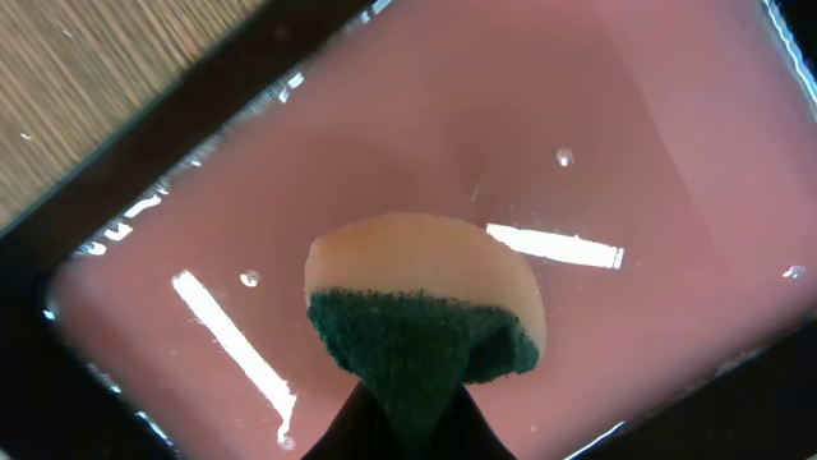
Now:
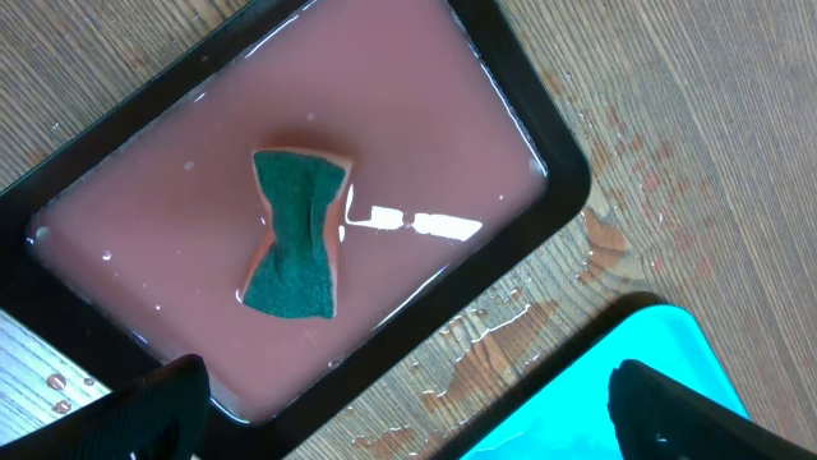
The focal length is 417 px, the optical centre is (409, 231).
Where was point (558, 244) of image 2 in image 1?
out of view
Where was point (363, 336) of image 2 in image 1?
out of view
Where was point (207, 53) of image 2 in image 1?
[284, 20]
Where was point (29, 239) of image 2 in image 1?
[48, 311]
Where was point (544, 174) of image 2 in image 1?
out of view
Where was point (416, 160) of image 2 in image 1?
[628, 208]
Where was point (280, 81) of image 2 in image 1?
[403, 72]
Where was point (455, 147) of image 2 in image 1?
[703, 186]
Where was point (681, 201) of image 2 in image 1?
out of view
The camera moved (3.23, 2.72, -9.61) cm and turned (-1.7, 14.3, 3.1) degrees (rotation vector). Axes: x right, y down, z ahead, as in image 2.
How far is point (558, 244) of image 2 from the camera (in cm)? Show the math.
Same point in image 1: out of view, so can't triangulate
Depth ≈ 29.1 cm
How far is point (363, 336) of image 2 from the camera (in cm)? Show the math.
Same point in image 1: out of view, so can't triangulate
Depth ≈ 26.6 cm
